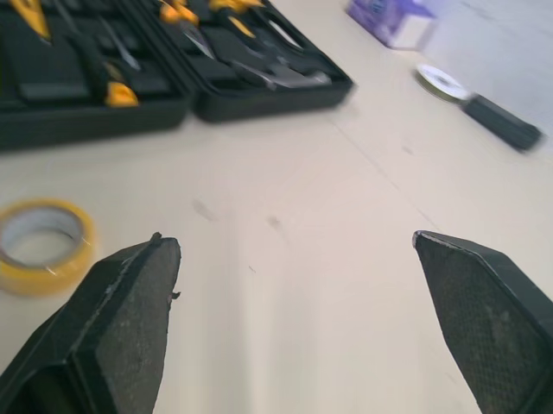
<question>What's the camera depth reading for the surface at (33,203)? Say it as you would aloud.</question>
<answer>seventeen centimetres</answer>
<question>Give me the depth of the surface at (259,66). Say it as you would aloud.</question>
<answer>thirty-two centimetres</answer>
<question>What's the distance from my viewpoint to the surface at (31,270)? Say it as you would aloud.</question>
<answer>fifteen centimetres</answer>
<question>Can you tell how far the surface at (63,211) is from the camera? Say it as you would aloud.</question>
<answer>seventeen centimetres</answer>
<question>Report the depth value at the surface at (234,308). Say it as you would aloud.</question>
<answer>eighteen centimetres</answer>
